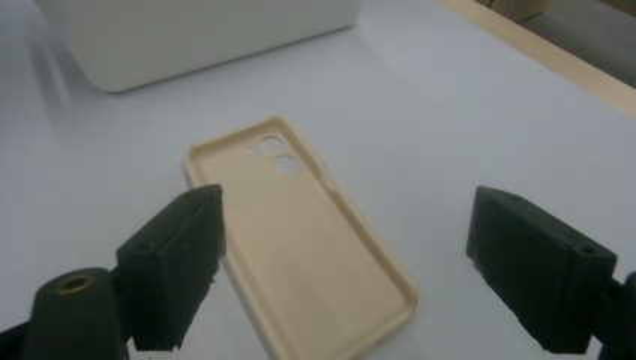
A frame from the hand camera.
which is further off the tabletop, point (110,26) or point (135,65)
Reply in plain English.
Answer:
Point (110,26) is higher.
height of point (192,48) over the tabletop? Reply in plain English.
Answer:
It's 0.026 m up.
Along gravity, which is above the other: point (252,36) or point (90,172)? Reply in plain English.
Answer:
It's point (252,36).
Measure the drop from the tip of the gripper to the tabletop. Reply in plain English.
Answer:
The tips are 0.091 m up.
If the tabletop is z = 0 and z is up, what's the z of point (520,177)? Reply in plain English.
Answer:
Its height is 0.000 m.
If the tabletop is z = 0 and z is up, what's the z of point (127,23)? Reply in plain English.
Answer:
It's 0.057 m up.
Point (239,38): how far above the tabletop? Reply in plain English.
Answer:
It's 0.024 m up.
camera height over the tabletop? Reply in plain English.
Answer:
The camera is at 0.185 m.
